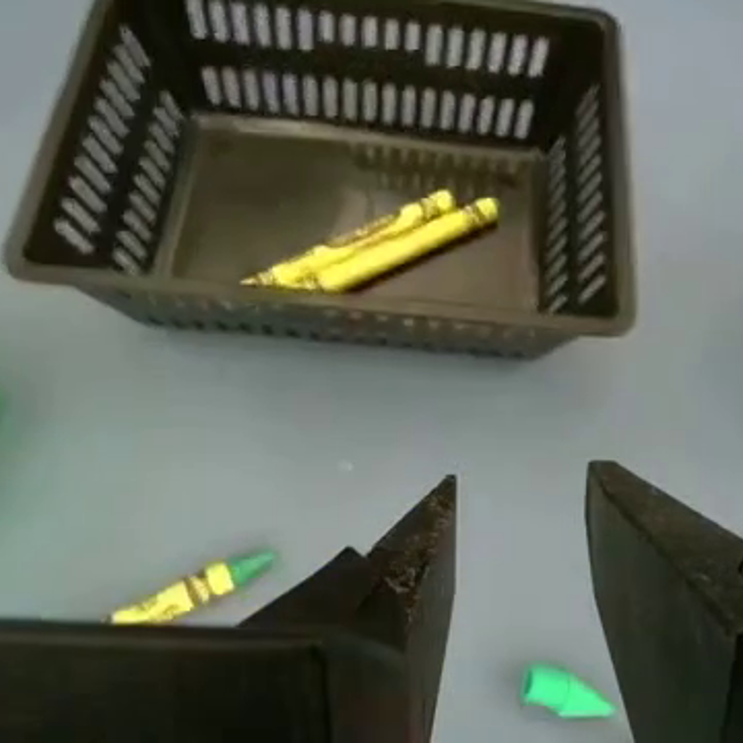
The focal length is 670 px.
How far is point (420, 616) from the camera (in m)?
0.067
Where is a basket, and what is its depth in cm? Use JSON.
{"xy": [261, 120], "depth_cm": 24.1}
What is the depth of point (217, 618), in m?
0.186
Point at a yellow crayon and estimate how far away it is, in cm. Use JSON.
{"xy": [434, 205], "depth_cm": 23.0}
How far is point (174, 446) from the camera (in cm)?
20.2
